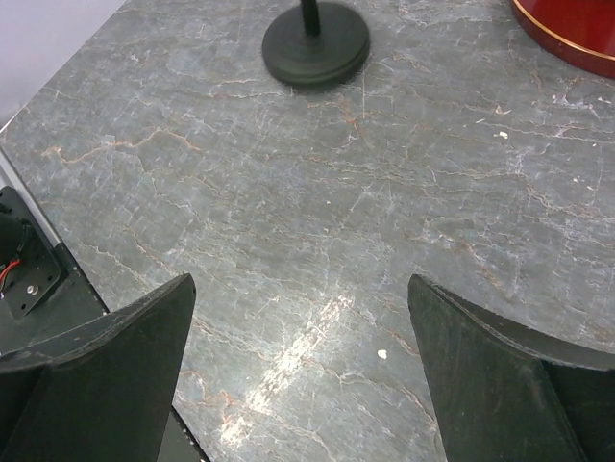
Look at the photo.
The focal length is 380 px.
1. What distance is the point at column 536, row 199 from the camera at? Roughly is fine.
11 inches from the camera.
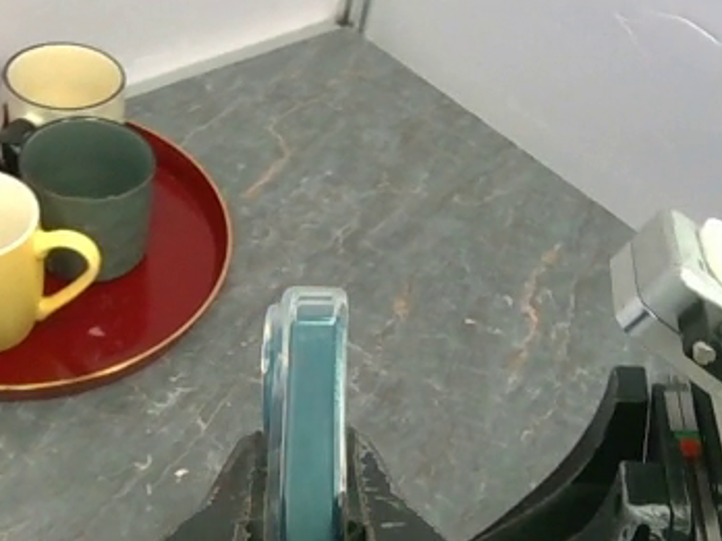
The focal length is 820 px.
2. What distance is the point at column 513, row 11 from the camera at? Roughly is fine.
33 inches from the camera.
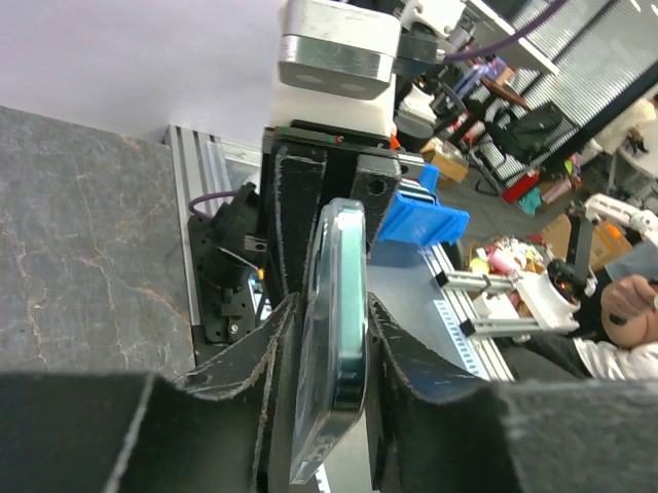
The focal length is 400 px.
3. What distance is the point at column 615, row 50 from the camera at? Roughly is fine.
142 inches from the camera.
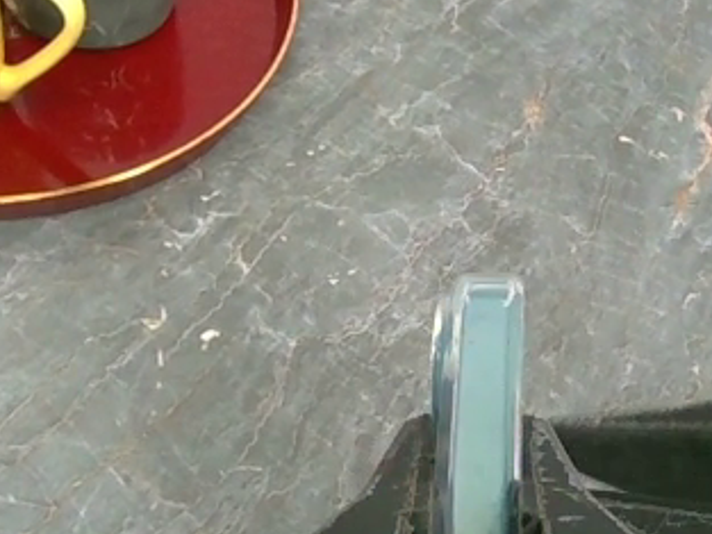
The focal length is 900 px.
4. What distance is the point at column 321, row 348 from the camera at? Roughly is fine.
16 inches from the camera.
